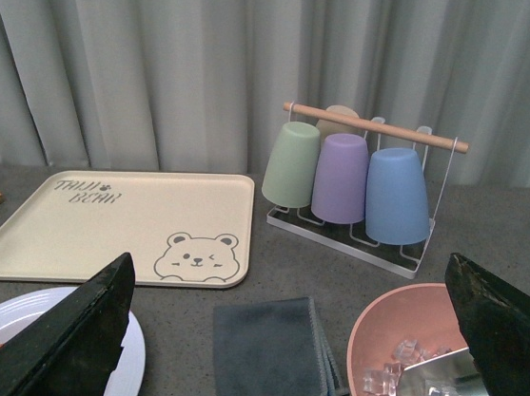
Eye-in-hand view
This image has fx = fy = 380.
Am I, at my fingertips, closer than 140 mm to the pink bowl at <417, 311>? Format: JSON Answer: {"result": false}
